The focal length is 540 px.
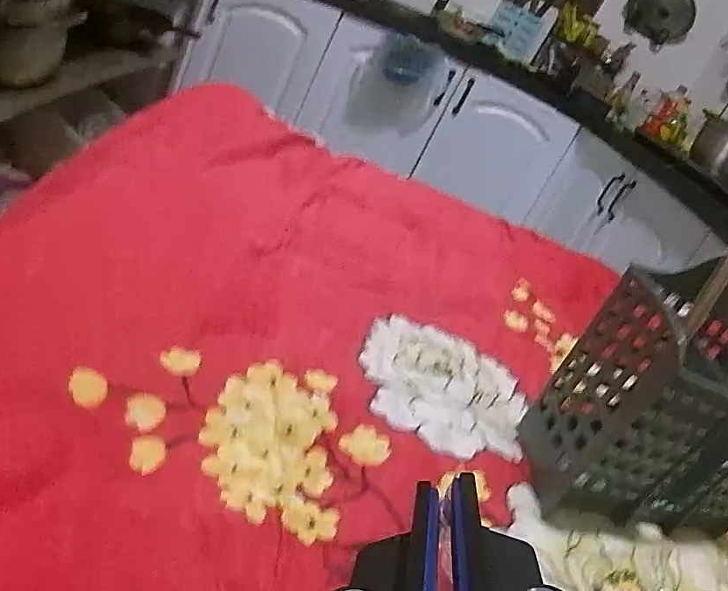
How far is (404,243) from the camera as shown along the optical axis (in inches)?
17.48

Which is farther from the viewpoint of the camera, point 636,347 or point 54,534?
point 636,347

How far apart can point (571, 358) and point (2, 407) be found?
28.3 centimetres

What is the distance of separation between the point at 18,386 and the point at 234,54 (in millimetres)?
1580

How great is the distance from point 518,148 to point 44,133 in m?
1.349

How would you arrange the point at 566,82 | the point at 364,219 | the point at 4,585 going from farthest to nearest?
the point at 566,82, the point at 364,219, the point at 4,585

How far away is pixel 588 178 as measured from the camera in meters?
1.433

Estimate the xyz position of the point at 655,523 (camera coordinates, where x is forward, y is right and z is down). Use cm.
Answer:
(27.7, 18.0, 13.9)

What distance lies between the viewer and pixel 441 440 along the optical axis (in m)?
0.267

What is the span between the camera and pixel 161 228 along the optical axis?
0.322 m

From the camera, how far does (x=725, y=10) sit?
66.96 inches

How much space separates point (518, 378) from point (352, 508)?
17.2cm

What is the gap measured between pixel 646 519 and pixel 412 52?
4.799 feet

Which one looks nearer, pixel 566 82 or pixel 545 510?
pixel 545 510

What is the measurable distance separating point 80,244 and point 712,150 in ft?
4.939

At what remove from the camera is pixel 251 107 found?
55.4 centimetres

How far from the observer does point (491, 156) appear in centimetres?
165.6

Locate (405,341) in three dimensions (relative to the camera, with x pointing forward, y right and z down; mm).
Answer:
(326, 25, 28)

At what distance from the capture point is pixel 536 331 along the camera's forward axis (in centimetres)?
40.4

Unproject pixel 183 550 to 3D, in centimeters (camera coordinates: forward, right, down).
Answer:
(16.7, -6.6, 8.7)

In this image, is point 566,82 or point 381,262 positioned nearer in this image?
point 381,262

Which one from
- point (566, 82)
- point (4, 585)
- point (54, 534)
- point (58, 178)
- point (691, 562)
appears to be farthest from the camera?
point (566, 82)

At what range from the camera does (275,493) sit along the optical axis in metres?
0.206
